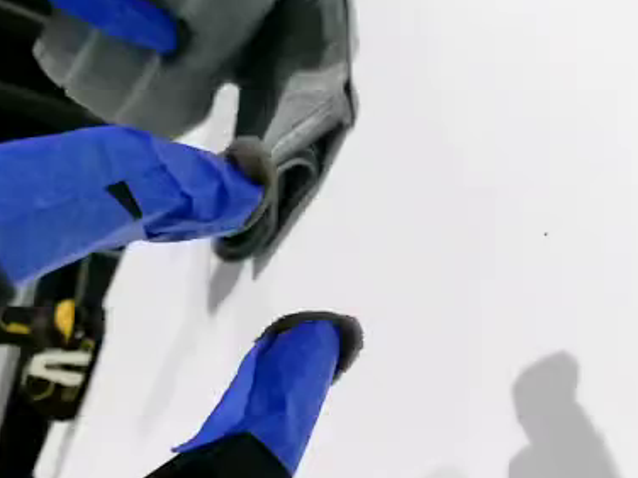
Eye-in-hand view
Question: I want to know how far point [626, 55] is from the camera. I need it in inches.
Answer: 6.1in

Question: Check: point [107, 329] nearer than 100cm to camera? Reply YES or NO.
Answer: YES

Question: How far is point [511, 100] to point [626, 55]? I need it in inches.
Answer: 1.5in

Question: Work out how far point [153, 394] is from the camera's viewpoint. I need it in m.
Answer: 0.442m

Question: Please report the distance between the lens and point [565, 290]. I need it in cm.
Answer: 15.2cm

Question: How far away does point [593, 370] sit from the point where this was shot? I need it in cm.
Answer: 13.9cm

